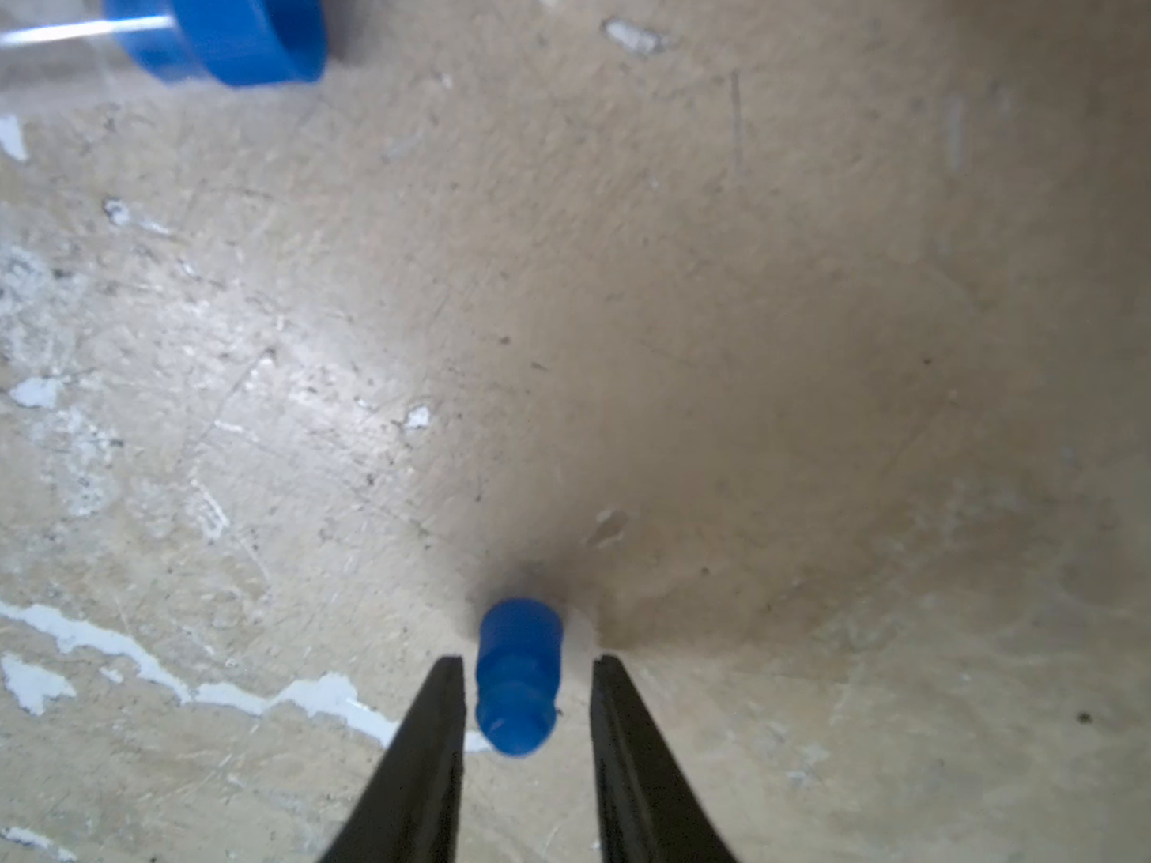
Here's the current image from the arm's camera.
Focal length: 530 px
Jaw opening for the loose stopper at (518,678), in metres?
That'd be about 0.015 m.

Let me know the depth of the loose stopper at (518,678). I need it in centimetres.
Around 9.1 cm.

